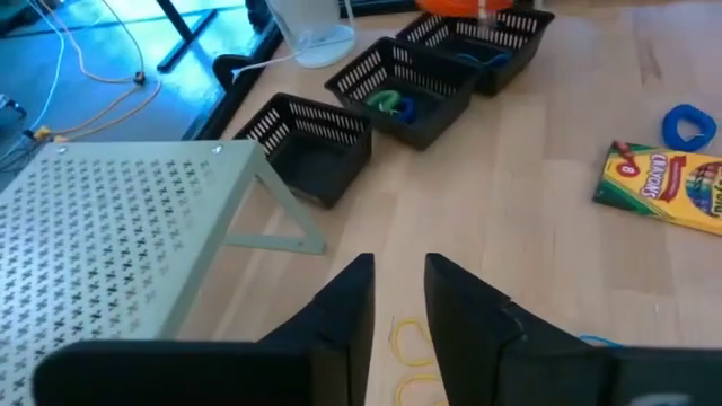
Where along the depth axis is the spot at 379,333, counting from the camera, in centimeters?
31.4 cm
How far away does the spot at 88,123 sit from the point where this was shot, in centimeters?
240.7 cm
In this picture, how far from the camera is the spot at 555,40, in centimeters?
46.8 cm
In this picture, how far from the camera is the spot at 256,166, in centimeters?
26.0 cm
